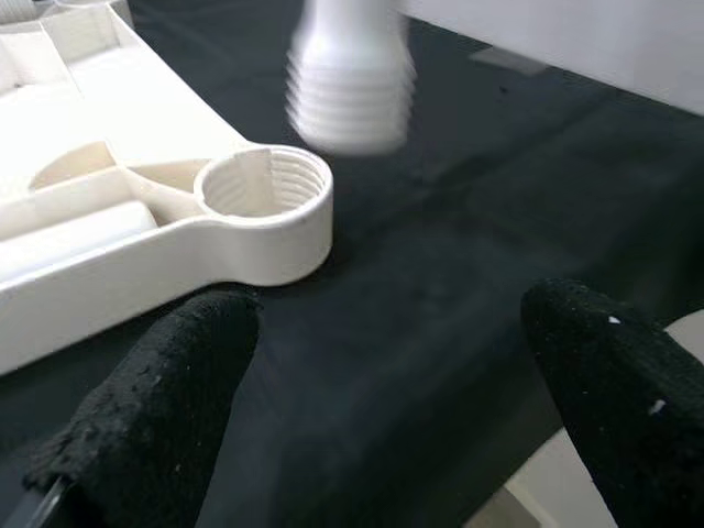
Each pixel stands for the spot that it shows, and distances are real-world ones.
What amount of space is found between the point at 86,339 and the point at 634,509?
0.210m

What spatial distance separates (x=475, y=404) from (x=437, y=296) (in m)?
0.057

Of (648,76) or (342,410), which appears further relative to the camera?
(648,76)

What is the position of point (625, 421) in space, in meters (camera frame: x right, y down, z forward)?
(0.041, 0.024, 0.068)

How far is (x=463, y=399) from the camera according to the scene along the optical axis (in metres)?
0.193

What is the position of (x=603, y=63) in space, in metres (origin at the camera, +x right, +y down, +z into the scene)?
(0.223, -0.181, 0.401)

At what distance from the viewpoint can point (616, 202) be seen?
0.958 ft

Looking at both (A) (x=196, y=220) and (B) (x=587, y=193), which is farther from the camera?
(B) (x=587, y=193)

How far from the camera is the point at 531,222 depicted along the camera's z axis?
0.271 meters

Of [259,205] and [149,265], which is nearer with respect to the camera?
[149,265]

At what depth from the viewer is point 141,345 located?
7.1 centimetres

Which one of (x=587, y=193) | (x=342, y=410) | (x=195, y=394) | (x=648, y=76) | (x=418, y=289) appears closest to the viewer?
(x=195, y=394)

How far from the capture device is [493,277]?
238mm

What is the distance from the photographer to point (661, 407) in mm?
61

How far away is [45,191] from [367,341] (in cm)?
16.5

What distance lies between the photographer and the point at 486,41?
1.555ft

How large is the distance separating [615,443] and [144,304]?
18.6cm

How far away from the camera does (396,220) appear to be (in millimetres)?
269

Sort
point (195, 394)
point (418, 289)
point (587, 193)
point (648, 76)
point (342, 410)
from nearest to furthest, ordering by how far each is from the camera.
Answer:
point (195, 394)
point (342, 410)
point (418, 289)
point (587, 193)
point (648, 76)

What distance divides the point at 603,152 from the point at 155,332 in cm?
34.9

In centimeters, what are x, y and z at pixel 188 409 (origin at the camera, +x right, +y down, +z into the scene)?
(-2.6, 2.3, 7.0)

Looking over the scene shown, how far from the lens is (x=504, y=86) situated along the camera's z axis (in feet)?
1.352

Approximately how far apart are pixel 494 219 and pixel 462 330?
89mm
